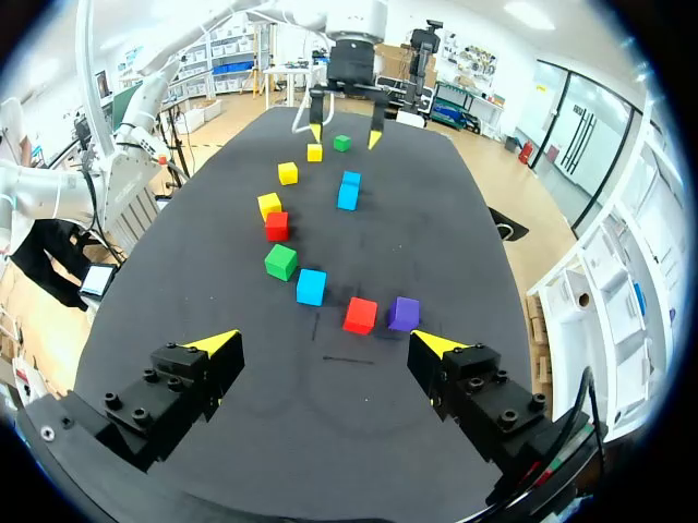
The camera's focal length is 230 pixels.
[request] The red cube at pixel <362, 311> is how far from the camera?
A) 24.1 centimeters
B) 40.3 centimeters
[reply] A
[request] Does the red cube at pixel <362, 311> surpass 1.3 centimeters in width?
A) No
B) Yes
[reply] B
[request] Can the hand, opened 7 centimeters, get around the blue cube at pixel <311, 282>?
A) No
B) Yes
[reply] B
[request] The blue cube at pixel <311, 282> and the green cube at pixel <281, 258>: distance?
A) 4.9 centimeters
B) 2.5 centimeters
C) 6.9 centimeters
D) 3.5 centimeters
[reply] A
